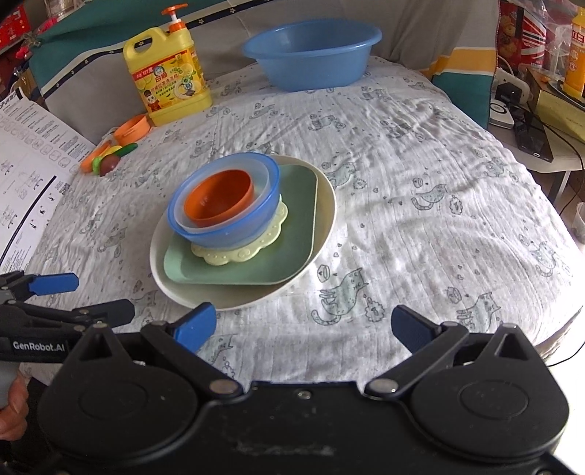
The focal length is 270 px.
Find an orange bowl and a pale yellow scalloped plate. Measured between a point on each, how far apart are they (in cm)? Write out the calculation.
Orange bowl: at (219, 201), depth ≈ 24.4 cm
Pale yellow scalloped plate: at (234, 253), depth ≈ 22.3 cm
Gap across the image ≈ 5.2 cm
Depth gap = 24.4 − 22.3 = 2.1 cm
Straight-line distance = √(gap across the image² + depth gap²) = √(5.2² + 2.1²) = 5.6 cm
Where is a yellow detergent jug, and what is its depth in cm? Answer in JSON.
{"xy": [166, 80], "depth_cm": 43.3}
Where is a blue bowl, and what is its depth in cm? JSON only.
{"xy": [227, 234], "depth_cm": 19.7}
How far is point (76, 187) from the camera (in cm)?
45.4
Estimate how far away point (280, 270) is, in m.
0.207
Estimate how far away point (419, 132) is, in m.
0.317
